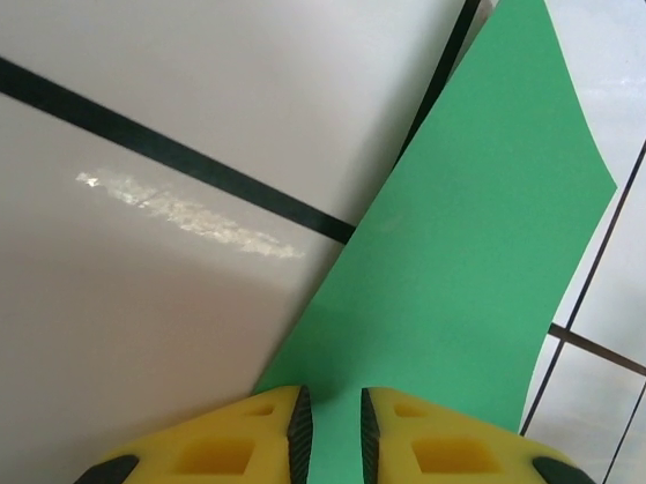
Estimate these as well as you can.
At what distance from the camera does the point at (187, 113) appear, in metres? 0.068 m.
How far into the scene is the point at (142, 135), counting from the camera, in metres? 0.065 m.
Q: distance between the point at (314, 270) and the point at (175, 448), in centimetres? 3.8 cm.
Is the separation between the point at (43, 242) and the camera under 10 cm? Yes.
